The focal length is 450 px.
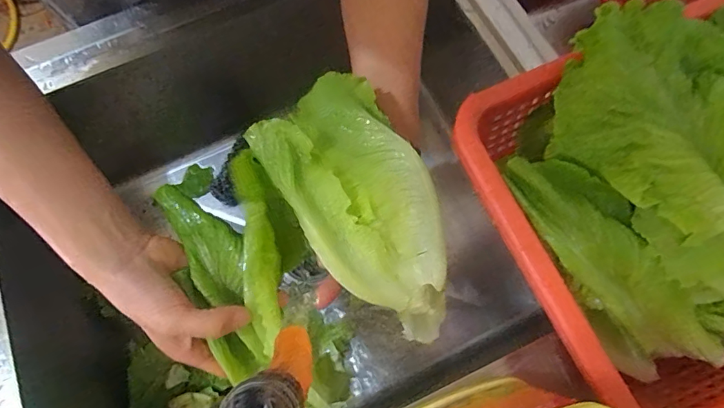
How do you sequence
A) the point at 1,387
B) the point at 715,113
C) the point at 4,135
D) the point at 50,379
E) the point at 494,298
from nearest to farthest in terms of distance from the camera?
the point at 715,113, the point at 4,135, the point at 1,387, the point at 50,379, the point at 494,298

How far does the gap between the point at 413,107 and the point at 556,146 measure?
13.9cm

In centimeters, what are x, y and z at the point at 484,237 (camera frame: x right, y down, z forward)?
(16.4, 4.4, 60.4)

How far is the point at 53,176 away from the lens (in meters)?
0.33

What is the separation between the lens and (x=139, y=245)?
0.34m

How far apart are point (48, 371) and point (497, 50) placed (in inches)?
20.38

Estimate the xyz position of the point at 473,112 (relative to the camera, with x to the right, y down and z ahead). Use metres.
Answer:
(0.079, -0.065, 0.321)

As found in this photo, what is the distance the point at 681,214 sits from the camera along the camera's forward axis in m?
0.28

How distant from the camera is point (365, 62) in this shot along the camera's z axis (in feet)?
1.28

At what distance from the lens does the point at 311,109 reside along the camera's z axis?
1.161 feet

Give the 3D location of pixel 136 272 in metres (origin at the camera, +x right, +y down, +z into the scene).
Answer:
(-0.160, 0.048, 0.321)

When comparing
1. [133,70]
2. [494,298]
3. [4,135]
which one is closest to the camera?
[4,135]

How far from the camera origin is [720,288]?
0.959 feet

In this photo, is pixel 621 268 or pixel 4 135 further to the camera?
pixel 4 135

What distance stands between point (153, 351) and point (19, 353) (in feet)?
0.49

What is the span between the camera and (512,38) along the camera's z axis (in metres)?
0.46

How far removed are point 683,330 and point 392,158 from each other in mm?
224

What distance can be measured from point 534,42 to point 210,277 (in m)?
0.38

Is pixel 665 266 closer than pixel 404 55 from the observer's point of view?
Yes

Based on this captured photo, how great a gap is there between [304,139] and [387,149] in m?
0.06

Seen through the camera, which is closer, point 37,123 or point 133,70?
point 37,123

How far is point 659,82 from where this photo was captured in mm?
285

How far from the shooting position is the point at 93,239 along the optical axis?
323 mm
